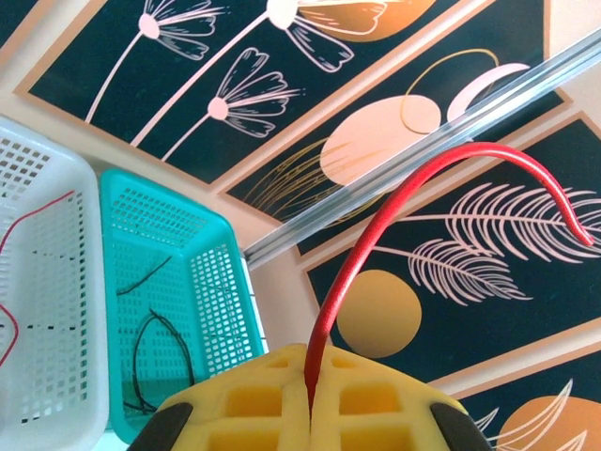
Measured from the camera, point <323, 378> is 2.9 inches away.
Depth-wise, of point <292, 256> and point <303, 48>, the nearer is point <303, 48>.
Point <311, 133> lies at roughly 26.0 inches from the camera.
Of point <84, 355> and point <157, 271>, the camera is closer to point <84, 355>.
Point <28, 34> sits 15.5 inches from the camera.
